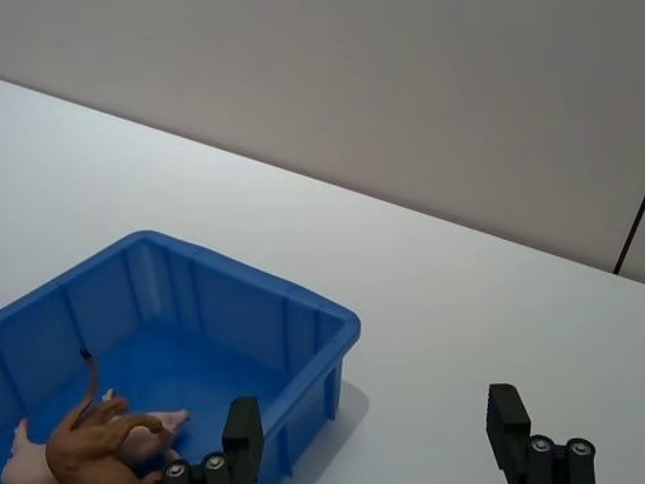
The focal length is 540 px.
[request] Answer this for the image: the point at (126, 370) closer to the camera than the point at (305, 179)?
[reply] Yes.
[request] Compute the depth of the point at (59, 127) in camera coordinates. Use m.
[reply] 0.696m.
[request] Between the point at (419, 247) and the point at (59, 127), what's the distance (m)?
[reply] 0.482m.
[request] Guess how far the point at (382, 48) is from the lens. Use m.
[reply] 0.500m.
